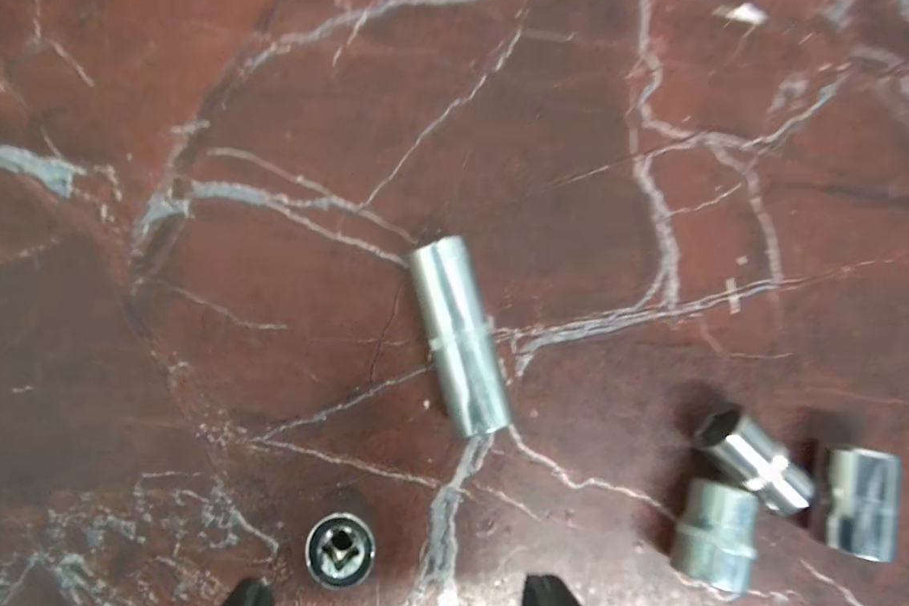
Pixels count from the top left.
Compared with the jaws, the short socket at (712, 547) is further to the right in the image.
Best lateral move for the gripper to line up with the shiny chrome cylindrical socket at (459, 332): right.
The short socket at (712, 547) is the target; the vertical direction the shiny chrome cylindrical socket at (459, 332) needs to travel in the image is down.
